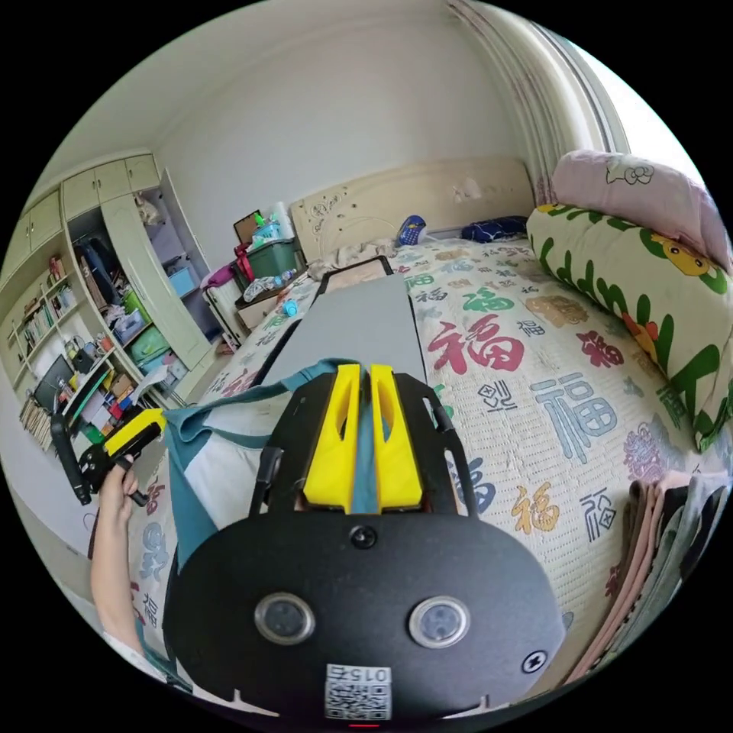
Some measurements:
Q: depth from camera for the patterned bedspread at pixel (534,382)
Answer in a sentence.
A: The camera is 1.4 ft from the patterned bedspread at pixel (534,382).
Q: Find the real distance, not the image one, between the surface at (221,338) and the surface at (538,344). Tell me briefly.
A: Roughly 12.3 ft.
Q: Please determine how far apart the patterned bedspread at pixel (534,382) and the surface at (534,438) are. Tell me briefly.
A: Roughly 0.5 ft.
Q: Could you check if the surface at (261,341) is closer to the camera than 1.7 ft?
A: no
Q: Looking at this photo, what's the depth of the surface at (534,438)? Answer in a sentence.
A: I'd estimate 1.1 ft.
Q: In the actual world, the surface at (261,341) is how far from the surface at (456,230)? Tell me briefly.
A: Around 6.9 ft, point to point.
